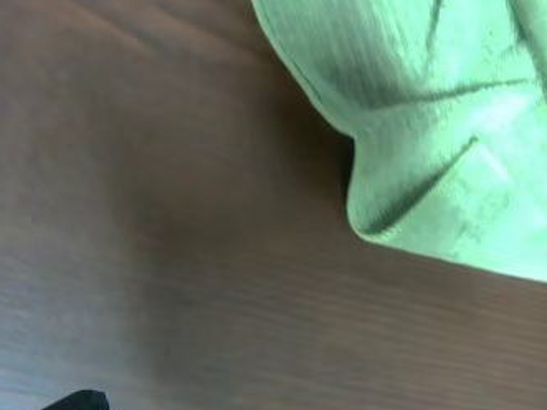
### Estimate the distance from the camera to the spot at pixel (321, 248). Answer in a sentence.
It's 24.4 centimetres away.

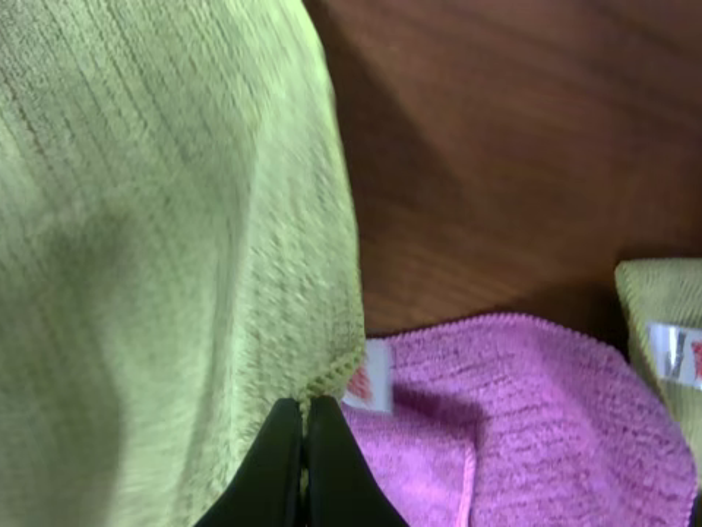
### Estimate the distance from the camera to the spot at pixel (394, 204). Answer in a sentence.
It's 19.6 centimetres away.

